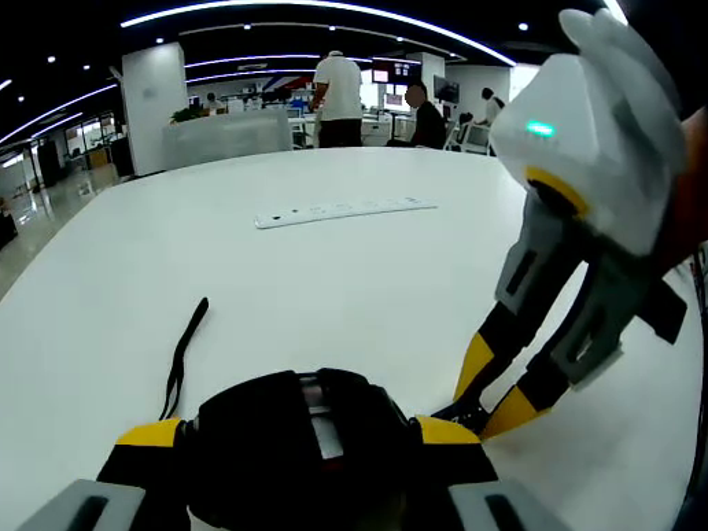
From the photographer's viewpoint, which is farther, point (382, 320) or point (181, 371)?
point (382, 320)

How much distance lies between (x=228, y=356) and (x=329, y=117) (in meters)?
2.715

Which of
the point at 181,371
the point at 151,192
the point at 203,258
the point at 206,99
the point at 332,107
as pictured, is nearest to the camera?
the point at 181,371

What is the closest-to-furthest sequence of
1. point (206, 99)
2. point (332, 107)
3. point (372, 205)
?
point (372, 205)
point (332, 107)
point (206, 99)

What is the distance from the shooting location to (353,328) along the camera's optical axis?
0.221m

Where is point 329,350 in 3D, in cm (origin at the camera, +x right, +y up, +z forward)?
(-1.6, -6.1, 20.0)

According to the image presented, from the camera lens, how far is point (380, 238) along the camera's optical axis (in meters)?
0.360

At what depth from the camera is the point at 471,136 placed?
3.176 meters

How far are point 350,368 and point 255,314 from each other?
9.3cm

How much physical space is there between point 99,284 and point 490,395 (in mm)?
406

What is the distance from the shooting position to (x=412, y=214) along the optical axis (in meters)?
0.440

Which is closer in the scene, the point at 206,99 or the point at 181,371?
the point at 181,371

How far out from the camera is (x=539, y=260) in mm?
131

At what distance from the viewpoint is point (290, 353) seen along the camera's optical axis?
194mm

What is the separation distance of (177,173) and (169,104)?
4607 mm

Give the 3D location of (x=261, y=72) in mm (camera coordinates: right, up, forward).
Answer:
(-1721, 4104, 4807)

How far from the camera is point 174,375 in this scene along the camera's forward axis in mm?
158

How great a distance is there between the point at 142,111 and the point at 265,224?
5180mm

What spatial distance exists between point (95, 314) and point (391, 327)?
0.941ft

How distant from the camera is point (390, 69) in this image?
2.904 metres

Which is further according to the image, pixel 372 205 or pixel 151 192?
pixel 151 192

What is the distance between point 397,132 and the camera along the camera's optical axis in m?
3.304

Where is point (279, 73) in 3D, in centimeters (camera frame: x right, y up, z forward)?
(-136.9, 408.3, 493.4)
